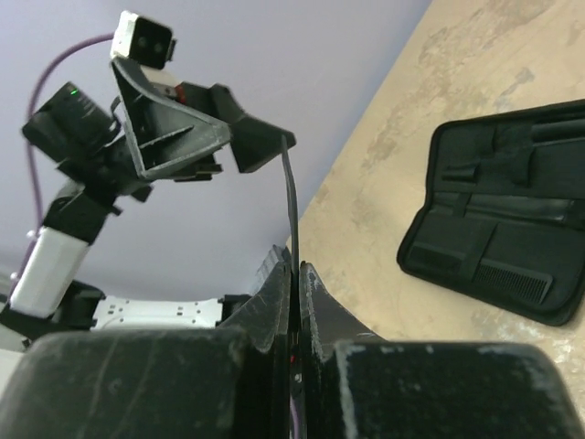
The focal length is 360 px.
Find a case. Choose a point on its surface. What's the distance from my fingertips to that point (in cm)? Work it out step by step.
Where the fingertips would meet: pixel (296, 268), depth ≈ 14.9 cm
Case: pixel (496, 233), depth ≈ 39.1 cm
Forward = object depth - fingertip depth = 39.1 - 14.9 = 24.2 cm
Right of the fingertips ≈ 21.7 cm
Down from the fingertips ≈ -0.9 cm
Straight-line distance = √(forward² + right² + down²) = √(24.2² + 21.7² + (-0.9)²) = 32.5 cm
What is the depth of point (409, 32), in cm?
76.1
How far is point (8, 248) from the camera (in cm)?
73.3
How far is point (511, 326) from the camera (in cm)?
34.8
